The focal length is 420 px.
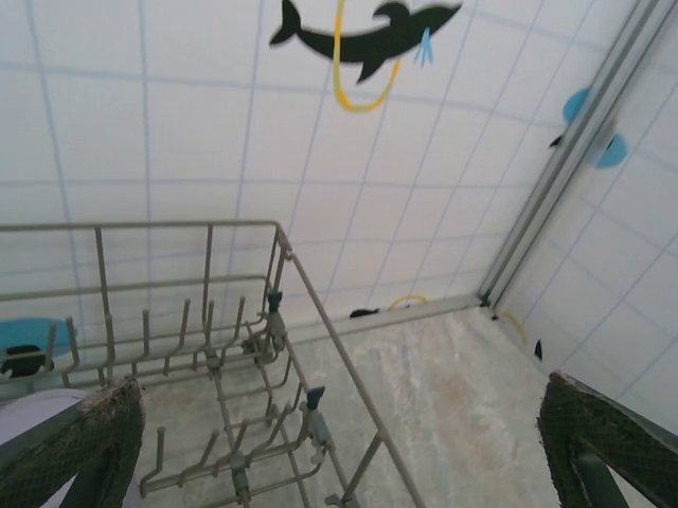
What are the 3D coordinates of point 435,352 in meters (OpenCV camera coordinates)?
(0.128, 0.126, 0.539)

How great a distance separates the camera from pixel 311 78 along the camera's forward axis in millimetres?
355

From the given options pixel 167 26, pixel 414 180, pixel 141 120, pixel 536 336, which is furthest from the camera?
pixel 536 336

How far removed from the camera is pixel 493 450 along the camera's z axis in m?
0.438

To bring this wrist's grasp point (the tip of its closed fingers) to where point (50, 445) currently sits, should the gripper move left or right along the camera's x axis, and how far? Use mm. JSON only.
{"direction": "left", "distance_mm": 47}

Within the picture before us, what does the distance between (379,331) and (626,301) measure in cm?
32.0

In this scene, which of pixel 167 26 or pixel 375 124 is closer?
pixel 167 26

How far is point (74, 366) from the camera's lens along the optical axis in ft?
1.303

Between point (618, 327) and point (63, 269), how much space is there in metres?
0.640

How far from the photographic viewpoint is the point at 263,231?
430 mm

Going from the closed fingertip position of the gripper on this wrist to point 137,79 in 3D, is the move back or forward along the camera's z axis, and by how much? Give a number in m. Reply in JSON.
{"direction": "forward", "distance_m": 0.202}

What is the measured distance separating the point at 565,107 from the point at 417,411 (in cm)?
41.3

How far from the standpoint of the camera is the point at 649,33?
0.457 metres

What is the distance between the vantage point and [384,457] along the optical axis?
0.403 metres

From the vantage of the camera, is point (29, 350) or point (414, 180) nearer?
point (29, 350)

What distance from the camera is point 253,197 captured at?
1.314 feet

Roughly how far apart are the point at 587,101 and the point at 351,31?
34.7 cm

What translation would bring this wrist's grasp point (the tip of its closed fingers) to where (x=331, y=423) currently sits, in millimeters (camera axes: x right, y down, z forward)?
(-8, 137, 324)

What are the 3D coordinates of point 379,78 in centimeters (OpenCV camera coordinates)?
(3.9, -16.4, 38.4)

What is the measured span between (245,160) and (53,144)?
0.144 metres

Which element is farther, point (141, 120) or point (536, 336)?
point (536, 336)

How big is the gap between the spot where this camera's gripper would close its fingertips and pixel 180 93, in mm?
297

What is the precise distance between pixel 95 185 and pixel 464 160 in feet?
1.275

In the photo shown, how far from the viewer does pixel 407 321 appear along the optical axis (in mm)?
586

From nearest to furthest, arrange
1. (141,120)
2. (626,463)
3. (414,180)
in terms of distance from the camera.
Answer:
(626,463)
(141,120)
(414,180)

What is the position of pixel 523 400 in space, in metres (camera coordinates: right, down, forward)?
(0.228, 0.177, 0.506)

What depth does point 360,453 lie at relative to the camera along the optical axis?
0.401m
